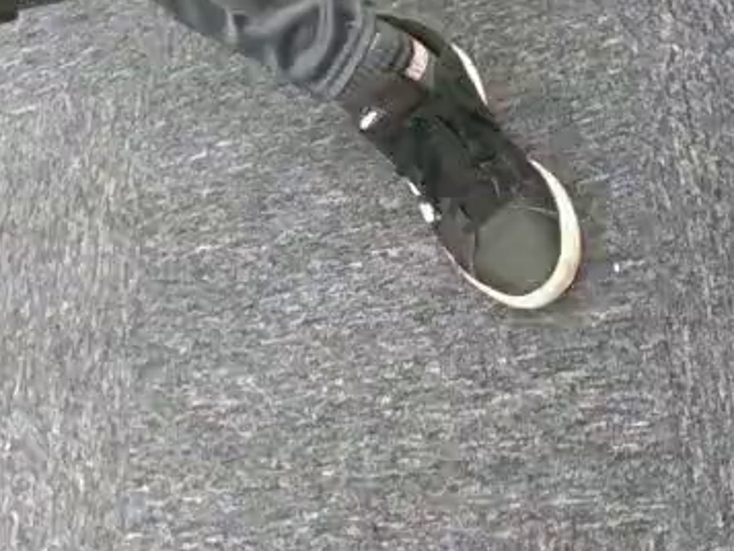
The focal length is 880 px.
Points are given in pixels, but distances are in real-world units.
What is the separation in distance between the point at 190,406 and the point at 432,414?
0.256 m

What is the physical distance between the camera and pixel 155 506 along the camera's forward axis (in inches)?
33.01

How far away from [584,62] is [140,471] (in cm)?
55.9

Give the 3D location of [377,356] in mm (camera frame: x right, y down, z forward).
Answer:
(10, 70, 764)

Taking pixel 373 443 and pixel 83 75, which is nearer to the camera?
pixel 373 443

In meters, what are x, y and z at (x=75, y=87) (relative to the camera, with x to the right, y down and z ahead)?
(-0.348, -0.226, 1.067)

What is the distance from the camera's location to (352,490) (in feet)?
2.429

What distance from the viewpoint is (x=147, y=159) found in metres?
0.972

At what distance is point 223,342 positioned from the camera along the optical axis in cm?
85.1

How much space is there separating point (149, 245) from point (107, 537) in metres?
0.294

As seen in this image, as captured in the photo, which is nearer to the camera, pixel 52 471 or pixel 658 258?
pixel 658 258

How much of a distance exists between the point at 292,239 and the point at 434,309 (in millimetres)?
171

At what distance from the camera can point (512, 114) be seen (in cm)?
76.6

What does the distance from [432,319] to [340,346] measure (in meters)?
0.092

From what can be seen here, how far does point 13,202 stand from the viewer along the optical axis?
1.060 meters

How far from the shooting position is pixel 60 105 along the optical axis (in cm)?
106.9

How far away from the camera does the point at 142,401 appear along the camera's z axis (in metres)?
0.879

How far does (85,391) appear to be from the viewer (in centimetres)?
92.2

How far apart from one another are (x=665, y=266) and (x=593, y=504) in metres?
0.187

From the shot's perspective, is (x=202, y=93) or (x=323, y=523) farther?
(x=202, y=93)

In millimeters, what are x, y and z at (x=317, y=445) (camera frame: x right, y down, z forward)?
(-42, 147, 769)
